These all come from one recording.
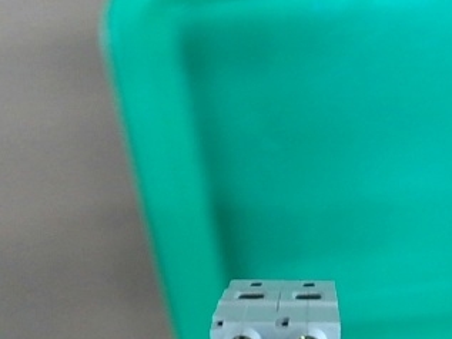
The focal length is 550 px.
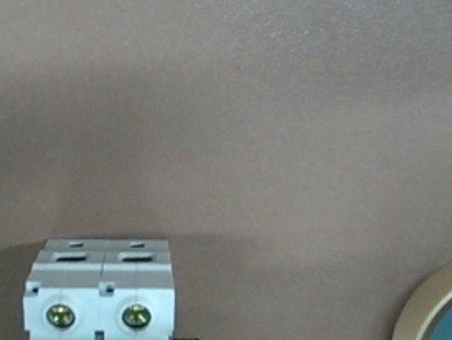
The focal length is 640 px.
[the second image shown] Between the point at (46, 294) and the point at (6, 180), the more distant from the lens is the point at (6, 180).
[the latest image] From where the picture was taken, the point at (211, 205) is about 0.188 m away.
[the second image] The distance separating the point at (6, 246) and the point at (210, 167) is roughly 0.064 m.
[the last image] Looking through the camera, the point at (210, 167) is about 0.185 m away.
